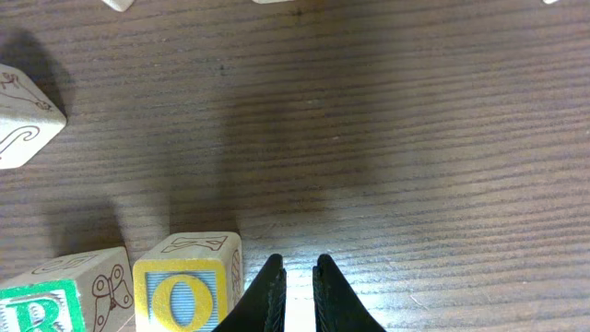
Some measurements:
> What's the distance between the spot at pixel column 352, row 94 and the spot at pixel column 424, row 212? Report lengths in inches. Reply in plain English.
It's about 2.3 in.
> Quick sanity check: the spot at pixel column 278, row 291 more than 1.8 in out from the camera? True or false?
true
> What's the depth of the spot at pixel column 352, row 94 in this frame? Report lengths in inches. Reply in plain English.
Roughly 4.8 in.
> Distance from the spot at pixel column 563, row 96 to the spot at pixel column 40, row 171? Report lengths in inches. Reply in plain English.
8.7 in or so.
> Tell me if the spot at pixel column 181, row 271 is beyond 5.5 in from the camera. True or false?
false
